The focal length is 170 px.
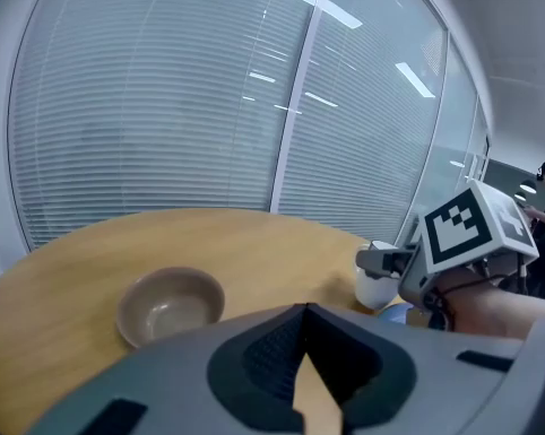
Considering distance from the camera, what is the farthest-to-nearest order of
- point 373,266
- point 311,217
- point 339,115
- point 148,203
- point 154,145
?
point 311,217
point 339,115
point 148,203
point 154,145
point 373,266

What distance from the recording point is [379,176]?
789 millimetres

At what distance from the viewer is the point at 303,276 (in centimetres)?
30.9

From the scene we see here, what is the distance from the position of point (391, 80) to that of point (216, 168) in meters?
0.90

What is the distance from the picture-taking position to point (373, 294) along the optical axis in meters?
0.21

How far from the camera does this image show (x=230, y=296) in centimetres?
24.4

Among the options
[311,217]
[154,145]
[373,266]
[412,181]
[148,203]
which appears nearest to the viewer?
[373,266]

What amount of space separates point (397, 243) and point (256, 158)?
1.28m

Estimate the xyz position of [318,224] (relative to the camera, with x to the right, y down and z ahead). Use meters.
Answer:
(0.157, 0.023, 0.573)

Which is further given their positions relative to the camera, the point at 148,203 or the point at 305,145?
the point at 305,145

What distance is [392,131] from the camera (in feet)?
2.29

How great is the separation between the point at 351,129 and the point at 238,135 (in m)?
0.47

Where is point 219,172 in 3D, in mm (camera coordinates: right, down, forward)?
(-178, -151, 565)

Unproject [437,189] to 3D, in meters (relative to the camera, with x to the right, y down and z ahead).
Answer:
(1.433, -0.272, 1.080)

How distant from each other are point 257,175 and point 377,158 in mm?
610

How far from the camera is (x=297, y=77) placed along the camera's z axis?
485 millimetres

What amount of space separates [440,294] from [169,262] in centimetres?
38.1

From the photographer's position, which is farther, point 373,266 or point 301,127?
point 301,127

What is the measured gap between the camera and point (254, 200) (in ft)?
2.11

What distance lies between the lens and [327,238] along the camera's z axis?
474mm

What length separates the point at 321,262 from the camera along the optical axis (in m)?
0.36

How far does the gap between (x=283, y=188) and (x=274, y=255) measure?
352 millimetres

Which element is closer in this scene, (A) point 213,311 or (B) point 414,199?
(A) point 213,311
